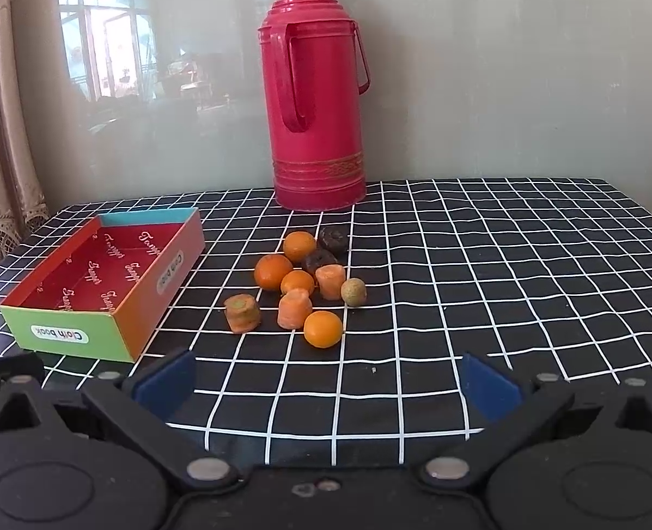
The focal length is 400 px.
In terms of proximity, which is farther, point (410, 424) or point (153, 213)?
point (153, 213)

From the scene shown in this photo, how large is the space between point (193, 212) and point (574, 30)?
71.6 cm

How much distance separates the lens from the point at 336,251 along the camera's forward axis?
466mm

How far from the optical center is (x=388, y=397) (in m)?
0.282

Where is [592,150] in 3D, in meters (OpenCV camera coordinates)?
(0.517, -0.221, 0.643)

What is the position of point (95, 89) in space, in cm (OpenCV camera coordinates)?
(-46.1, -34.7, 65.8)

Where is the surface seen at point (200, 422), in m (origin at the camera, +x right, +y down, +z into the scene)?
(-0.091, 0.115, 0.269)

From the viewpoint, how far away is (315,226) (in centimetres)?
55.3

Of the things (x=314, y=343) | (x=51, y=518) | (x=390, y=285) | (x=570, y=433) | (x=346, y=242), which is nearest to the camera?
(x=51, y=518)

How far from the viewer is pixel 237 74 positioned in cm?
64.2

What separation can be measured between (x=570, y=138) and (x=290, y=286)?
0.612 meters

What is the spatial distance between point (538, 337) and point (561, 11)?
0.606 meters

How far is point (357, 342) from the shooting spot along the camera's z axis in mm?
339

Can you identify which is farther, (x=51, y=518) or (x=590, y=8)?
(x=590, y=8)

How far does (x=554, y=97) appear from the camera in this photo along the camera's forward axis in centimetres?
60.8

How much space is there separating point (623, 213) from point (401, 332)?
18.16 inches

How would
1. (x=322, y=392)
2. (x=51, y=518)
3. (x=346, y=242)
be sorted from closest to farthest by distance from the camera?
(x=51, y=518) → (x=322, y=392) → (x=346, y=242)

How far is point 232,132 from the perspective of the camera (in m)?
0.691

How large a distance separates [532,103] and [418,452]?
25.23 inches

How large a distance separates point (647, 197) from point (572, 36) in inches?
15.30

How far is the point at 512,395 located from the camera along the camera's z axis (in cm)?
9.1

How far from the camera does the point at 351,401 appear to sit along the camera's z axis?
282 mm

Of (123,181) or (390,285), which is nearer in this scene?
(390,285)
